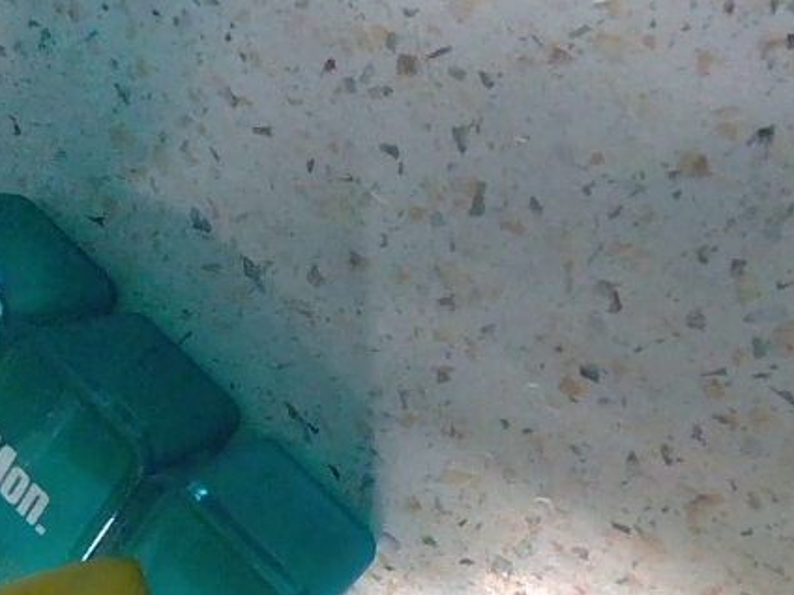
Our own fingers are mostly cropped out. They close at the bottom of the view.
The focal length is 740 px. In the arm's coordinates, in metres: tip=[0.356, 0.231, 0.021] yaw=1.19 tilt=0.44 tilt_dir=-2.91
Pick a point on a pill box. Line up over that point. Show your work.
Pill box: at (72, 427)
Going straight down, the gripper lands at: (534, 557)
Offset right in the picture ≈ -0.057 m
Offset up in the picture ≈ 0.021 m
Picture right, in the arm's axes = (cos(yaw), sin(yaw)) = (cos(1.19), sin(1.19)) = (0.372, 0.928)
Picture up, in the arm's axes = (-sin(yaw), cos(yaw)) = (-0.928, 0.372)
Move = offset right × picture right + offset up × picture up = -0.057 × (0.372, 0.928) + 0.021 × (-0.928, 0.372) = (-0.041, -0.045) m
New position = tip + move = (0.356, 0.231) + (-0.041, -0.045) = (0.315, 0.186) m
Length of the move = √((-0.041)² + (-0.045)²) = 0.061 m
Lined up already (within 0.02 m)? 0.061 ≥ 0.02, so no
